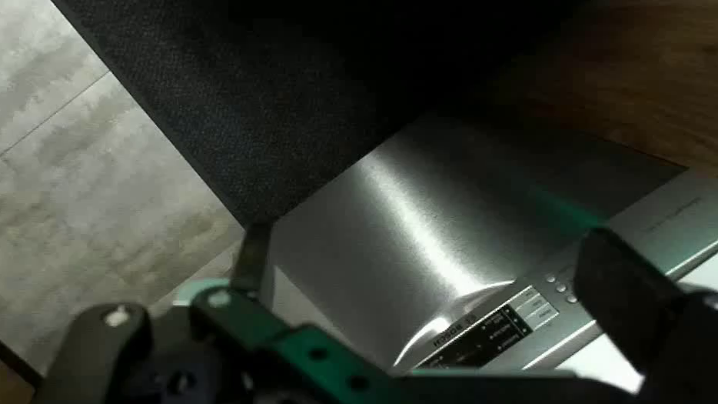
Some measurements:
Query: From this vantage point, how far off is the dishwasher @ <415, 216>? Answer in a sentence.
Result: The picture puts the dishwasher @ <415, 216> at a depth of 846 millimeters.
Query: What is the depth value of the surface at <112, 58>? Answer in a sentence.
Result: The surface at <112, 58> sits 927 millimeters from the camera.
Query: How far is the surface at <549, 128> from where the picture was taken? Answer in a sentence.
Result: From the viewpoint of this photo, the surface at <549, 128> is 831 millimeters away.
